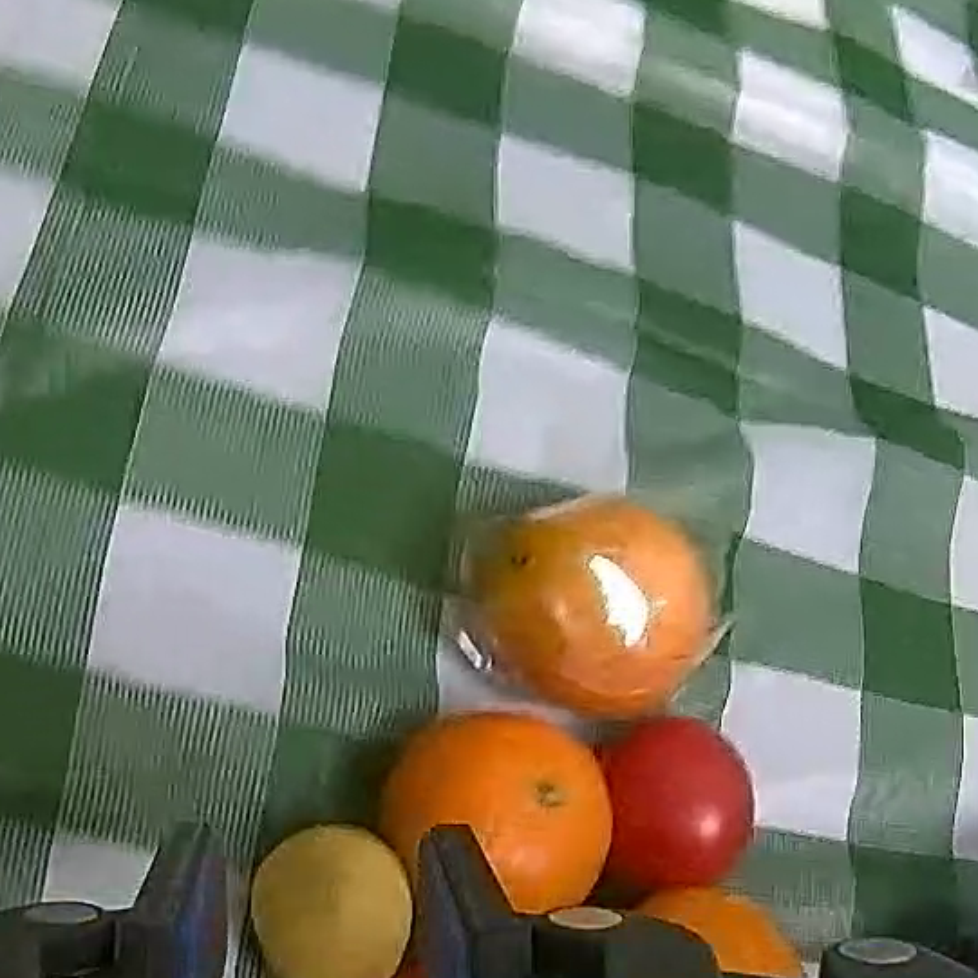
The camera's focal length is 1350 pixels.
To line the yellow fruit at (333, 917) up horizontally with the wrapped orange at (595, 601) in the image, which way should it not slide, right or left?
Answer: Left.
If this photo were printed on thin paper and held up to a light, would the yellow fruit at (333, 917) look to the left or right of the wrapped orange at (595, 601) when seen from the front?
Answer: Left.
Cropping slivers off the image's lower edge, which object is lost sooner, the red tomato at (677, 803) or the wrapped orange at (595, 601)?
Answer: The red tomato.
Of two statements, 'the red tomato at (677, 803) is left of the centre' and 'the red tomato at (677, 803) is right of the centre', which is false, the first or the second?
Answer: The first.
Taking image rows numbered from the top, is the row of the red tomato at (677, 803) minus the row of the wrapped orange at (595, 601) positive or negative?
Answer: Positive.
